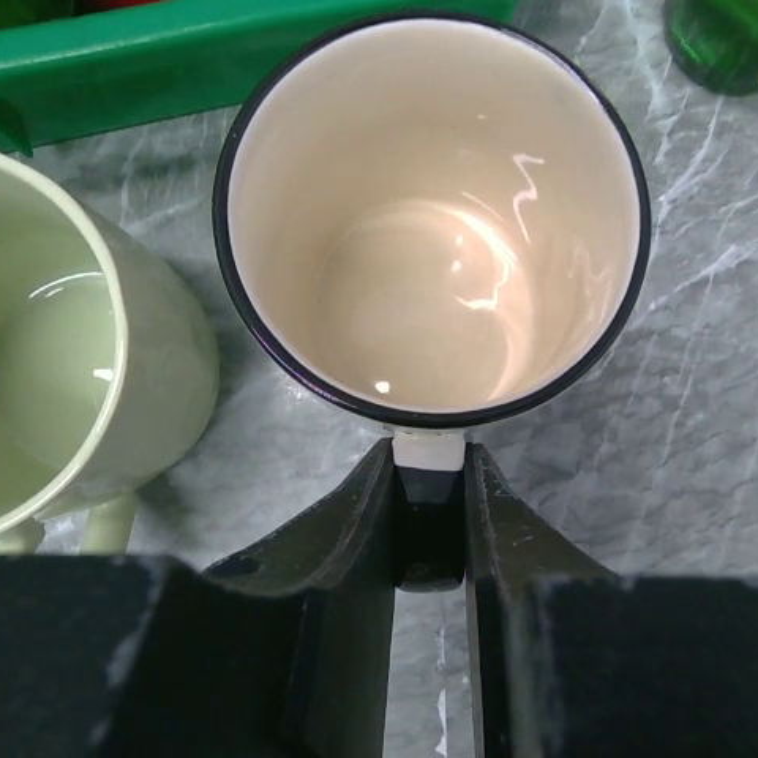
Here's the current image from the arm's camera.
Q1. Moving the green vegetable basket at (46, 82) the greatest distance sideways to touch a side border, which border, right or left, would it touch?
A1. right

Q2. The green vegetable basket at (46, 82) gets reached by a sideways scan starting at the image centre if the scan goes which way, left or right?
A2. left

